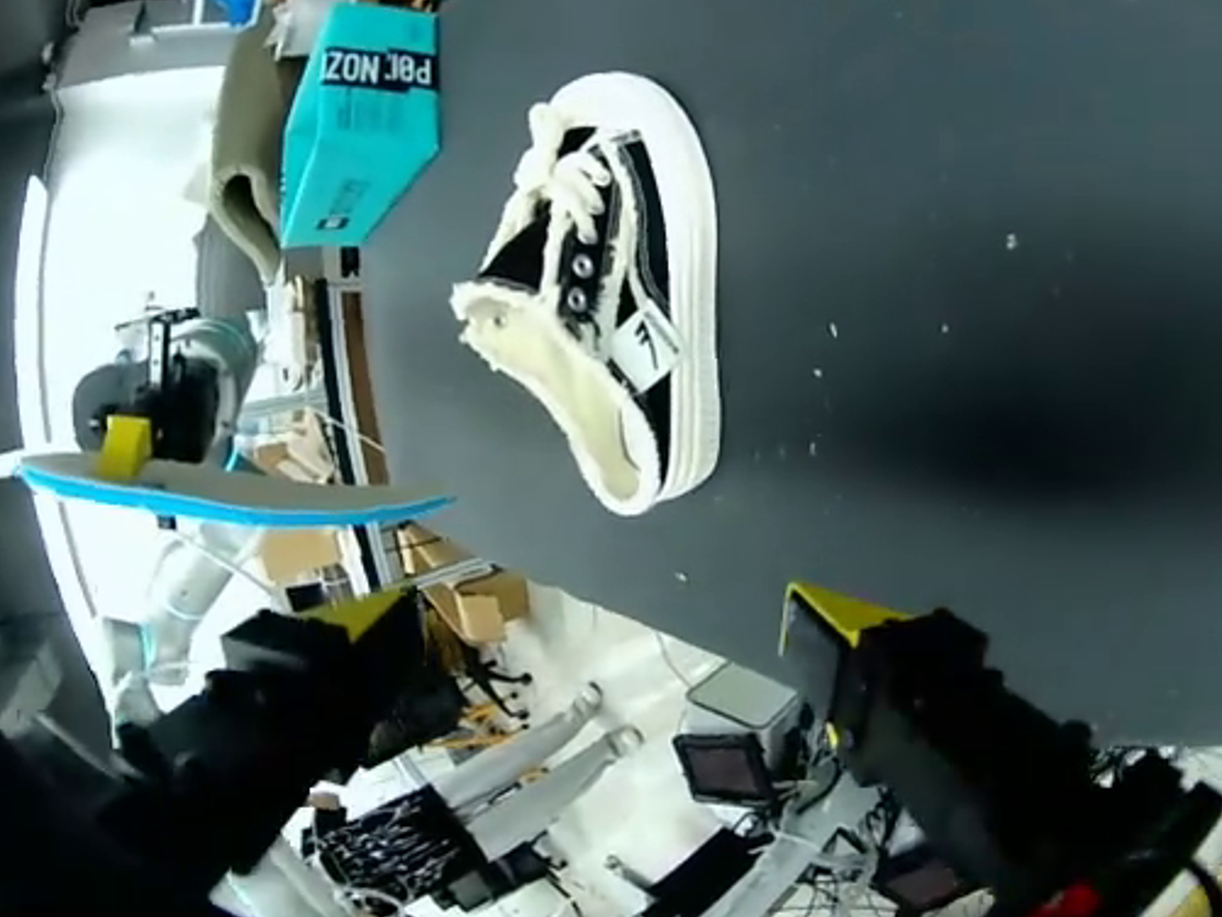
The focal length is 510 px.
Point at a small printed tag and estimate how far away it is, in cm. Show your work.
Pixel: (647, 347)
Edges: (618, 370), (672, 327)
Span in pixels = √((672 - 618)² + (370 - 327)²) = 69 px
Physical span ≈ 3.5 cm
Distance from the camera = focal length × physical span / span in pixels = 510 × 3.5 / 69 = 25.9 cm
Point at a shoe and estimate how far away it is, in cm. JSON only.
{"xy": [589, 308], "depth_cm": 23.5}
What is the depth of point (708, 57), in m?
0.246
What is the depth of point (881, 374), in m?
0.208
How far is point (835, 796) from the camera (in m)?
0.723
